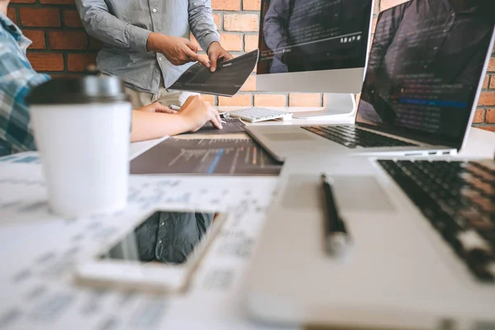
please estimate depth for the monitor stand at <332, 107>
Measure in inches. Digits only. 52.6
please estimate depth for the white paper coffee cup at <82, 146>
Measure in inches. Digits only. 16.5
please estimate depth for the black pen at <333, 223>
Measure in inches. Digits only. 15.2
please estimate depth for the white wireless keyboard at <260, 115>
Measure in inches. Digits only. 44.8
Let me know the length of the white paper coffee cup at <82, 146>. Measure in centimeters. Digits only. 12.2
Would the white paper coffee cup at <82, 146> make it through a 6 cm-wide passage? No.
